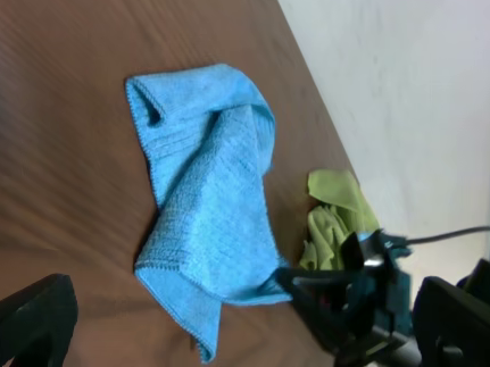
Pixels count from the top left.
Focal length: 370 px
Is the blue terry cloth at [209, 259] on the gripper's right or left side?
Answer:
left
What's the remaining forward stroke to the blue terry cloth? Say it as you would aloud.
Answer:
fifteen centimetres
